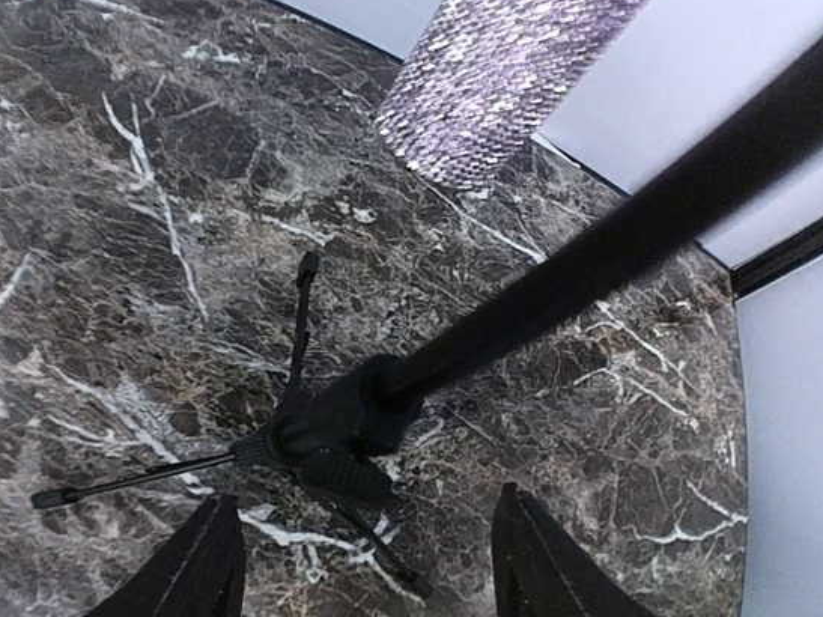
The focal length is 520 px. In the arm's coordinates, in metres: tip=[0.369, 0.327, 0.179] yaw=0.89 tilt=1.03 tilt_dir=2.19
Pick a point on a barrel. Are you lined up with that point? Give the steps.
Barrel: pixel (537, 29)
Going straight down, the gripper lands at: (236, 520)
Gap right in the picture ≈ 0.015 m
Gap up in the picture ≈ 0.087 m
Picture right, in the arm's axes = (cos(yaw), sin(yaw)) = (cos(0.89), sin(0.89)) = (0.629, 0.777)
Picture up, in the arm's axes = (-sin(yaw), cos(yaw)) = (-0.777, 0.629)
Move = gap right * picture right + gap up * picture up = 0.015 * (0.629, 0.777) + 0.087 * (-0.777, 0.629) = (-0.058, 0.066) m
Goal = tip + move = (0.369, 0.327) + (-0.058, 0.066) = (0.311, 0.393) m
Length of the move = sqrt((-0.058)^2 + 0.066^2) = 0.088 m
Lined up (within 0.02 m)? 0.088 >= 0.02, so no
